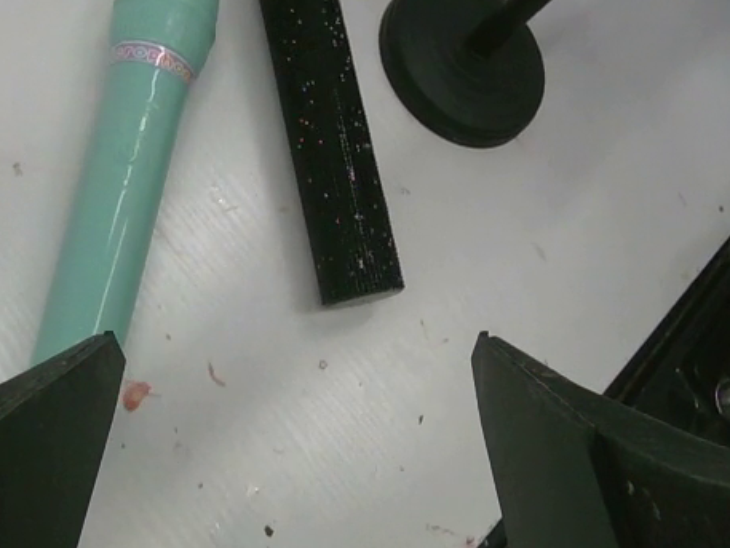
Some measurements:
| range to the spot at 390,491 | 29.4 centimeters |
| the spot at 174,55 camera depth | 25.7 centimeters |
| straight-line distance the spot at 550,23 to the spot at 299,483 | 34.4 centimeters |
